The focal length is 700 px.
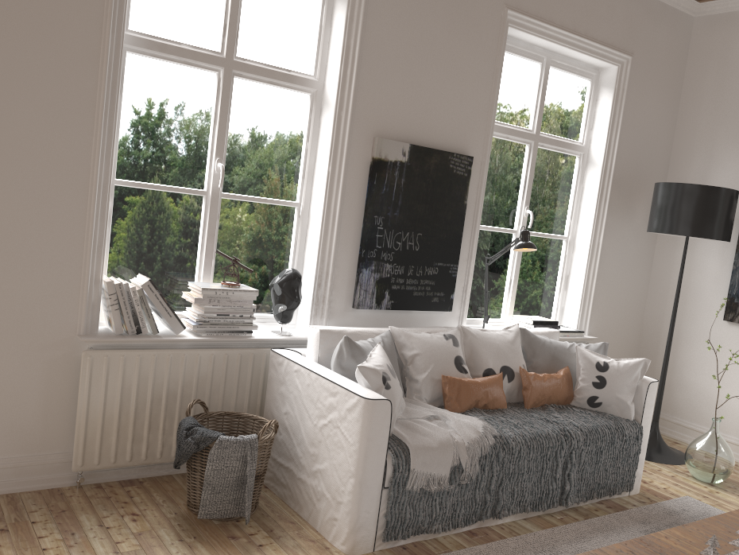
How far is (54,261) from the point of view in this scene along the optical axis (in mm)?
2914

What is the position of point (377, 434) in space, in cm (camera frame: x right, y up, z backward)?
(3, -61, -273)

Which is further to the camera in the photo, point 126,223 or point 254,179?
point 254,179

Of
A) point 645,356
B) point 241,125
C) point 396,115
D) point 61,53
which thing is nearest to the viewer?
point 61,53

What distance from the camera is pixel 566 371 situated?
3.85m

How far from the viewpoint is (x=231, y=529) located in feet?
9.35

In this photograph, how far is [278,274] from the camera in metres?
3.55

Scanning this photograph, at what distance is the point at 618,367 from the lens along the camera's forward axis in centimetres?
377

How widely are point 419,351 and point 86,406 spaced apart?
5.01 ft

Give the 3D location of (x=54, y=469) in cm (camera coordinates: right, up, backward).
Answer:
(-135, -82, -303)

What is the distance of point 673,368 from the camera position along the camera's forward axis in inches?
200

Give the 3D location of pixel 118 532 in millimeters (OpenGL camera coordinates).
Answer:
(-969, -981, -2719)

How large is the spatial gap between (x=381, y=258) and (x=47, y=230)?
1655 millimetres

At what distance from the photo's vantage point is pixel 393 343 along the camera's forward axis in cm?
341

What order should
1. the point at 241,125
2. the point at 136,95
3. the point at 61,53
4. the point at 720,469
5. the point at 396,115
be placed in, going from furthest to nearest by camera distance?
1. the point at 720,469
2. the point at 396,115
3. the point at 241,125
4. the point at 136,95
5. the point at 61,53

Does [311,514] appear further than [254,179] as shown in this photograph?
No

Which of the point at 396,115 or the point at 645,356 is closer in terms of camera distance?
the point at 396,115

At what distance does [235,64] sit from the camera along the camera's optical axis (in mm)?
3401

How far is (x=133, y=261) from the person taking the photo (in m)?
3.30

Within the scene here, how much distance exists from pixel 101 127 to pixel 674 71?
158 inches

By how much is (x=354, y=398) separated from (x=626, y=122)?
10.4 ft

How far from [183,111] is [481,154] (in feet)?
5.71

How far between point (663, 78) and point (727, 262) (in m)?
1.38
